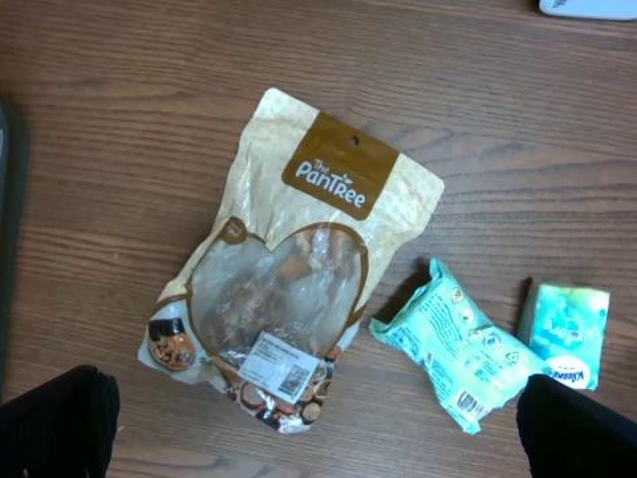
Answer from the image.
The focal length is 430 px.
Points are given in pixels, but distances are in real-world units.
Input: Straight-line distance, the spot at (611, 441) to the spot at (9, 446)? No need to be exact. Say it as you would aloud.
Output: Nine centimetres.
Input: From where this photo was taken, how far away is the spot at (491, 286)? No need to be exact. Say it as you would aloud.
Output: Thirty-four centimetres.
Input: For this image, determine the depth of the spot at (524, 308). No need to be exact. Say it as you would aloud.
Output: Thirty-three centimetres.
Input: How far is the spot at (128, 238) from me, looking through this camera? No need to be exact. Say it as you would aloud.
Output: Thirty-four centimetres.
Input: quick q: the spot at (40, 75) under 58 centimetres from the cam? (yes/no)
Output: Yes.
